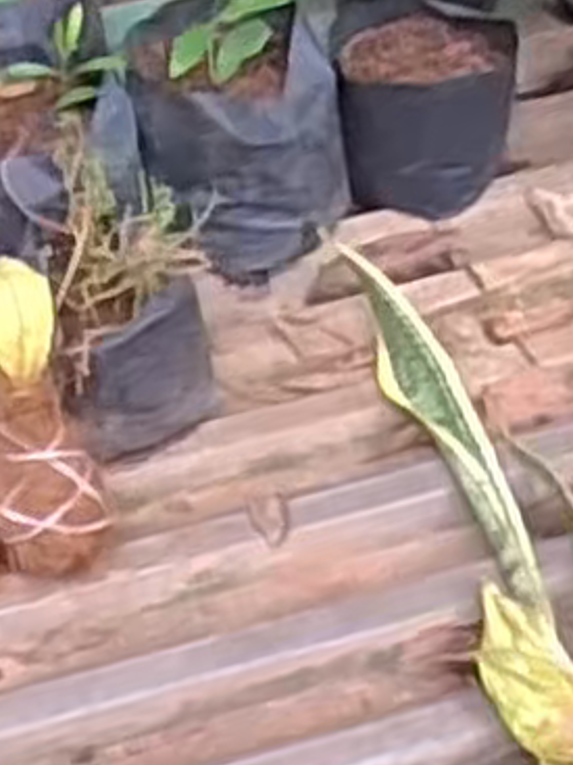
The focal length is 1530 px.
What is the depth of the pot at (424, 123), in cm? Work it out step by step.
Opposite edges: (424, 1), (424, 220)
Real size ≈ 16.7 cm
Size in pixels = 220 - 1 = 219 px
Distance = focal length * real size / size in pixels = 1530 * 16.7 / 219 = 116.7 cm
